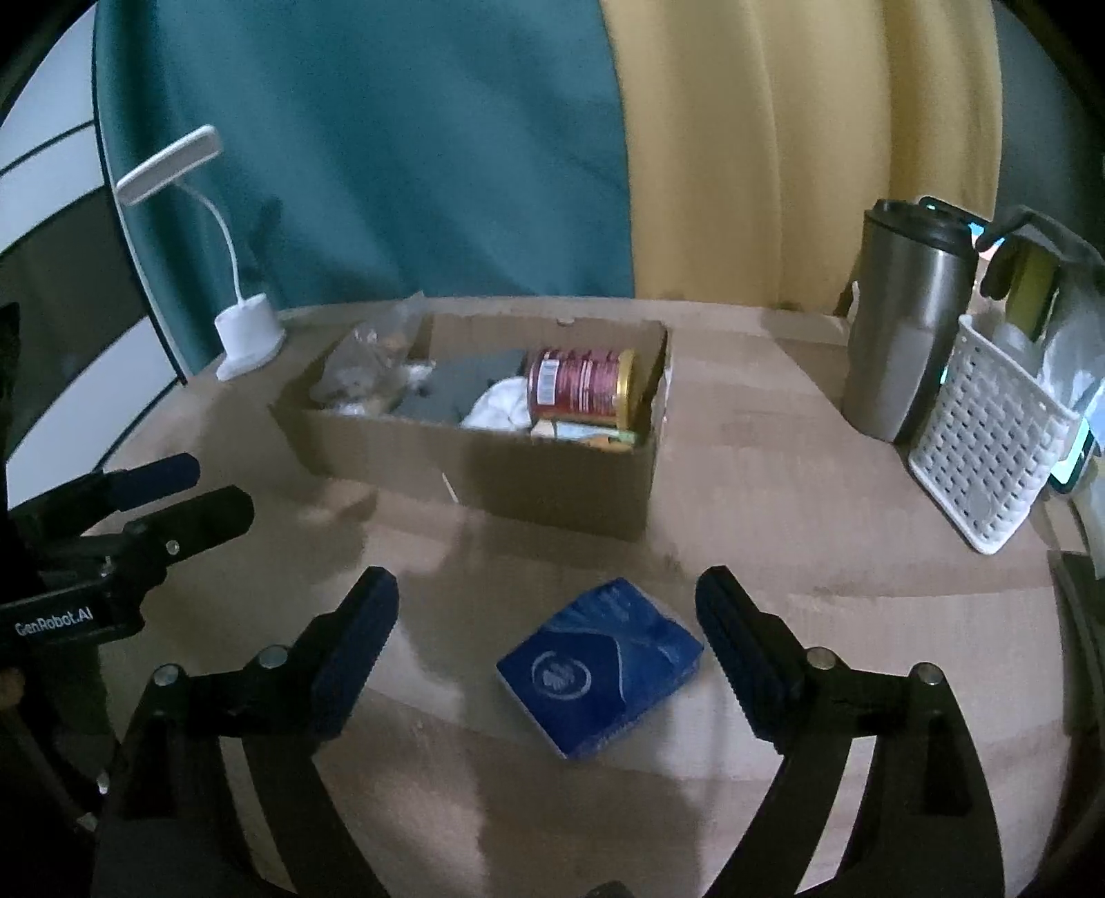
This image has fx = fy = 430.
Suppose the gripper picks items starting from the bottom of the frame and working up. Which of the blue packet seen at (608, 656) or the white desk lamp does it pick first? The blue packet.
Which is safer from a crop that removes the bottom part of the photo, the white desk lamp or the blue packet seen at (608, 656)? The white desk lamp.
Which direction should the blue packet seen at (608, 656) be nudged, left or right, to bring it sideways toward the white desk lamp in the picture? Left.
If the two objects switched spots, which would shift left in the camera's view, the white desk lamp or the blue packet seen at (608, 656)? The blue packet.
